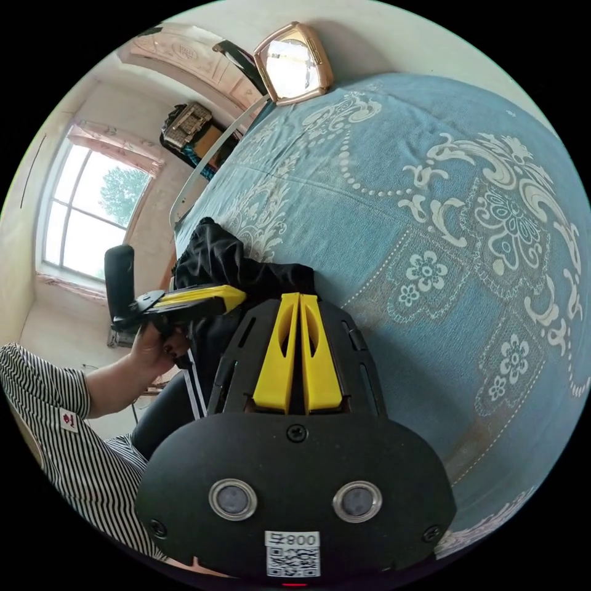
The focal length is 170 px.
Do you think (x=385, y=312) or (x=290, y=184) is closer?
(x=385, y=312)

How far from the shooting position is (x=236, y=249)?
0.277m

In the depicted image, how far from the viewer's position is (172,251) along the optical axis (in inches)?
109.88

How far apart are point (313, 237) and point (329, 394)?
0.702 feet

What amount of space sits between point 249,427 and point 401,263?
18.3 cm

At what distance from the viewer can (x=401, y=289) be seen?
0.153m

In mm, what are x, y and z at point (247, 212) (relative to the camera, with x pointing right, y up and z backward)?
(-120, 208, -367)

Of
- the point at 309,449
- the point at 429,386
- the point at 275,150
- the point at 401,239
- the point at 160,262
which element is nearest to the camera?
the point at 309,449

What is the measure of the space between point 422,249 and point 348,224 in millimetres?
98

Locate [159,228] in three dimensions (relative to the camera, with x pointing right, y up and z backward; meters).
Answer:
(-2.532, 1.317, -2.378)

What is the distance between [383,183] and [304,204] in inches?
5.09

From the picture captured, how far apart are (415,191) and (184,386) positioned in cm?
58.1

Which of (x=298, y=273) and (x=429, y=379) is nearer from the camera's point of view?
(x=429, y=379)

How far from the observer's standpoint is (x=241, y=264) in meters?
0.253

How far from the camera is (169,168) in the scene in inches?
71.64

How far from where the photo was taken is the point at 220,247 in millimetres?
296

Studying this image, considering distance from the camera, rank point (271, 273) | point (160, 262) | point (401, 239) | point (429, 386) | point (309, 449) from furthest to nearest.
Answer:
point (160, 262), point (271, 273), point (401, 239), point (429, 386), point (309, 449)

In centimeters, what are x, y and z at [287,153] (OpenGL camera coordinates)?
(-2.9, 37.1, -34.2)

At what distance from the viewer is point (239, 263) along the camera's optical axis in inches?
10.04

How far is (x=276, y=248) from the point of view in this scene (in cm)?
27.4

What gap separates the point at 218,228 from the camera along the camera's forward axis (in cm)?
36.1

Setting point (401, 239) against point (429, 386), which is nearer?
point (429, 386)

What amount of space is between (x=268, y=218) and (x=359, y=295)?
239 millimetres
